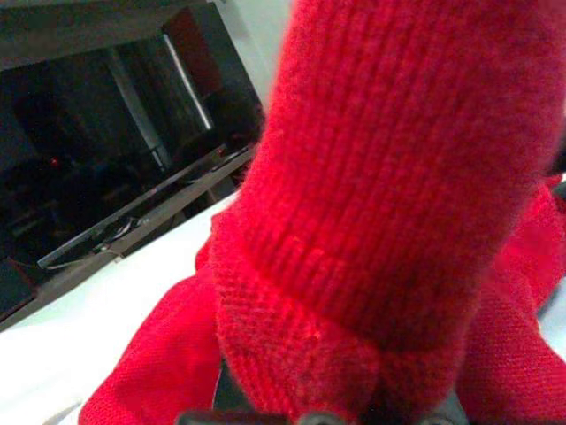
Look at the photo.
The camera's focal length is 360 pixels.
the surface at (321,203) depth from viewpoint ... 6.2 cm
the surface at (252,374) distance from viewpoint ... 6.7 cm
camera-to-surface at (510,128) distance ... 6.5 cm
